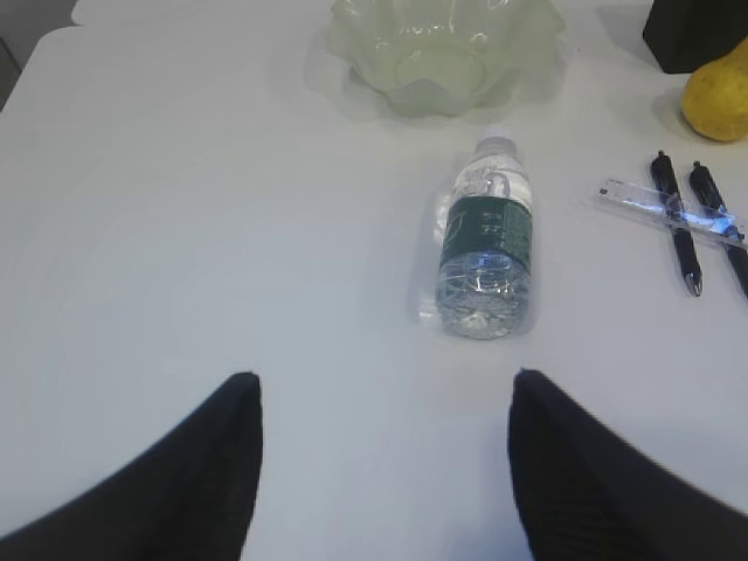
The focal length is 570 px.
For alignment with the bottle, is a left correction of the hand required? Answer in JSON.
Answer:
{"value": false}
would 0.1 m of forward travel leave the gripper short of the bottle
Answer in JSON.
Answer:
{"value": true}
